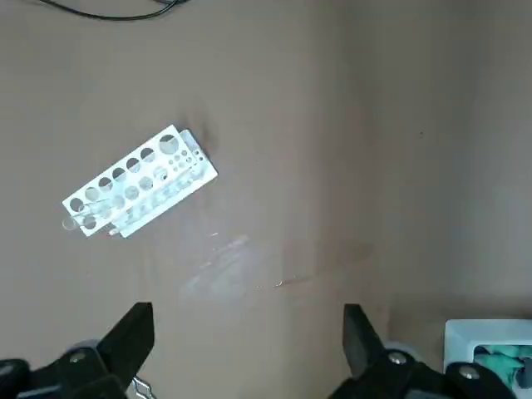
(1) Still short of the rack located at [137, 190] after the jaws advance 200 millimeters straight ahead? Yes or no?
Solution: Yes
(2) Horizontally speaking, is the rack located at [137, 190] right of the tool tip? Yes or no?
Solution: No
